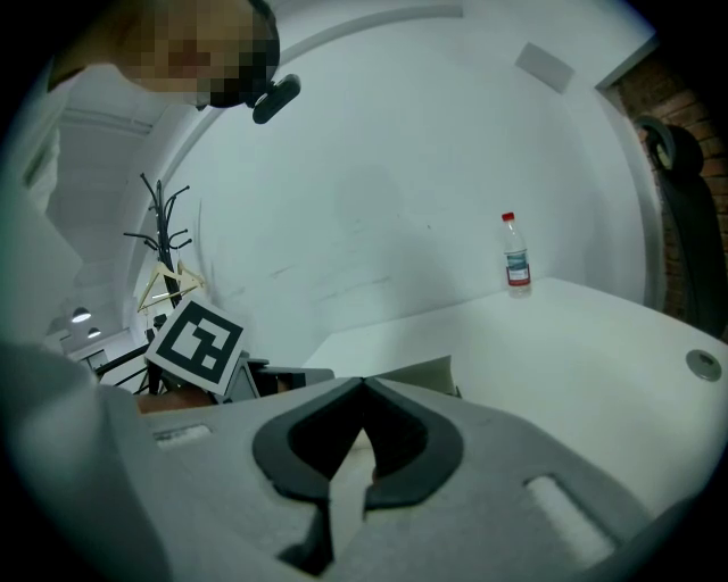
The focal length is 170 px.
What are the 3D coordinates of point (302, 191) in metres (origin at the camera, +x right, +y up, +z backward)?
(-0.233, 0.358, -0.564)

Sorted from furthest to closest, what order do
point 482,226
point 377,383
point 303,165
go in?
point 303,165
point 482,226
point 377,383

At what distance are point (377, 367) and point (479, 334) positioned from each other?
0.772ft

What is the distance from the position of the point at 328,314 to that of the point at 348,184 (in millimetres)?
465

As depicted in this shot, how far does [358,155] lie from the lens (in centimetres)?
49.4

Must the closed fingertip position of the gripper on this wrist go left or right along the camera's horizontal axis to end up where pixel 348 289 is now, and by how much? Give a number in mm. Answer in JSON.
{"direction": "left", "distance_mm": 50}

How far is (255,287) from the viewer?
701mm

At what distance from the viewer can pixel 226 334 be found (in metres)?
0.112

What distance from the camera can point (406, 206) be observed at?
1.625 feet

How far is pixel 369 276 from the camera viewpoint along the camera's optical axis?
1.855 ft

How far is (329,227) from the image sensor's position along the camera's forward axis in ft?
1.862

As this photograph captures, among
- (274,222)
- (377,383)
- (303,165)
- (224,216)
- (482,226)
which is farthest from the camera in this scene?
(224,216)

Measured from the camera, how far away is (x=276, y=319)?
70.3 centimetres

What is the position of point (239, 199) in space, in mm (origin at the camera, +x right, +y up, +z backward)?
(-584, 414, -641)

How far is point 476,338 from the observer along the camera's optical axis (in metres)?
0.321

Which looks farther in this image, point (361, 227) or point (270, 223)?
point (270, 223)

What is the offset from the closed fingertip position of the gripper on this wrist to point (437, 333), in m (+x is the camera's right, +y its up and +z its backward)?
(0.185, -0.058, -0.290)

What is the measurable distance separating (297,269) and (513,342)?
0.676 meters

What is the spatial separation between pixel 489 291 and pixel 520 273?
0.135 m

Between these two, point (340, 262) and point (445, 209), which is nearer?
point (445, 209)

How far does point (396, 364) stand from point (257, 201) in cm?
79.7

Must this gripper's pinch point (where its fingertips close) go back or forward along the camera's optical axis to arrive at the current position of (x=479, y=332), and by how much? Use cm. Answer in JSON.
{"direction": "forward", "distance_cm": 22.7}

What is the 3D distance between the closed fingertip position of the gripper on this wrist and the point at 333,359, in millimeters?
375

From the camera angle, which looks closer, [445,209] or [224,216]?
[445,209]

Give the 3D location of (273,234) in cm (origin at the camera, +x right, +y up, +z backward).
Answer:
(-36.8, 21.6, -62.7)

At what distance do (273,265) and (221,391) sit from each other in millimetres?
654

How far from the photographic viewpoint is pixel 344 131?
0.484 m
